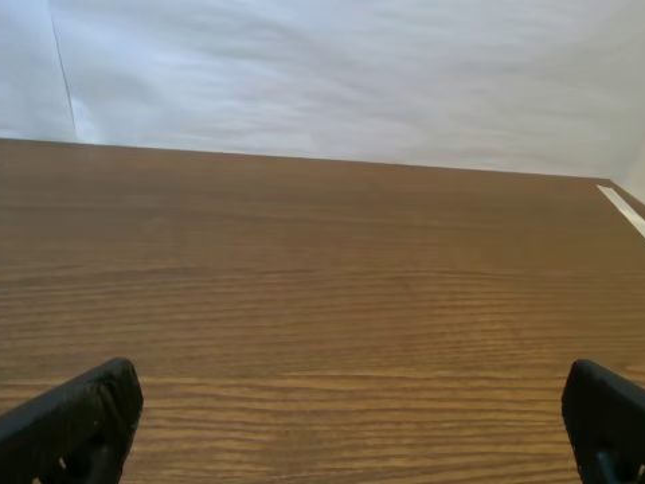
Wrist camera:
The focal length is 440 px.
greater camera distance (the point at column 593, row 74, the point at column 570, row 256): the point at column 593, row 74
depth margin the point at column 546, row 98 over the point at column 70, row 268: 22.7 cm
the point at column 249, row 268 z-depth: 41.0 cm
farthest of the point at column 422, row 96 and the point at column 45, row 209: the point at column 422, row 96
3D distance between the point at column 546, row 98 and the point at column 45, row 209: 64.2 cm
